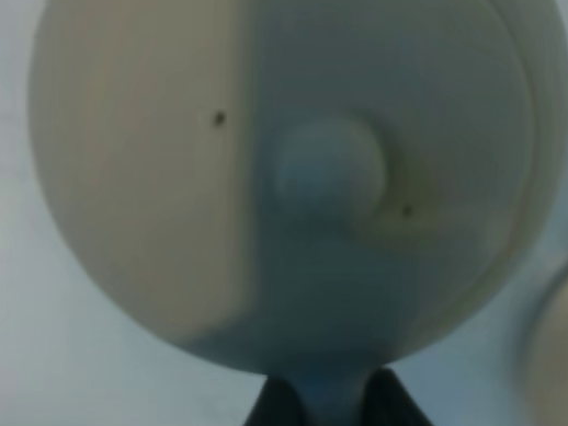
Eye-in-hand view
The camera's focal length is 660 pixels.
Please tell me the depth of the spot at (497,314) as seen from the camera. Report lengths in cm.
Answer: Depth: 25.7 cm.
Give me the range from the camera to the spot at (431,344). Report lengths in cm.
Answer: About 24.1 cm.
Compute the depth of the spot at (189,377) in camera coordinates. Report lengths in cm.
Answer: About 22.8 cm from the camera.
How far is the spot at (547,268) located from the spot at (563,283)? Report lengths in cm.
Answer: I'd say 0.9 cm.
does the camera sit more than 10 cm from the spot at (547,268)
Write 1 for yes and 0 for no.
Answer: 1
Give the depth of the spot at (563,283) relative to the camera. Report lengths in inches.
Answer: Approximately 10.3 in.
